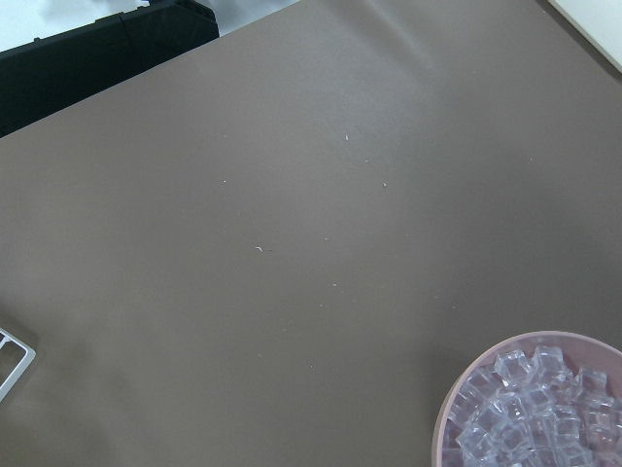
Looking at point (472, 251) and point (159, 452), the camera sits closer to point (159, 452).
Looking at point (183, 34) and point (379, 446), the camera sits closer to point (379, 446).
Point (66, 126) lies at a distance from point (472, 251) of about 0.46 m.
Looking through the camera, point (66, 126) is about 0.50 m away.
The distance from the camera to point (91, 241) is 0.45 m.
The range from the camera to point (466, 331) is 0.44 m.
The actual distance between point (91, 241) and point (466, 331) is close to 0.38 m.
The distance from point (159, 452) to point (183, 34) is 0.46 m.
